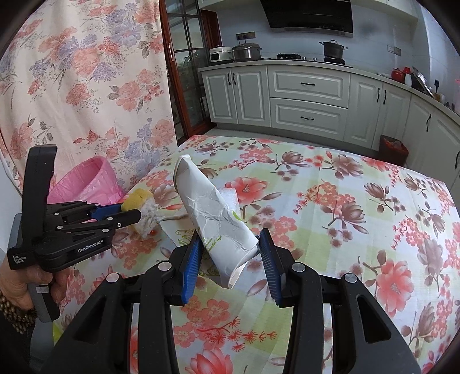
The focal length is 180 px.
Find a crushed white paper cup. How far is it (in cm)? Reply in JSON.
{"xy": [230, 243], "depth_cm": 9.7}
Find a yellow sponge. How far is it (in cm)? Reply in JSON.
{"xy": [138, 198], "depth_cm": 21.8}
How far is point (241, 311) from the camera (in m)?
0.164
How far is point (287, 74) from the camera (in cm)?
124.5
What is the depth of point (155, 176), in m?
0.391
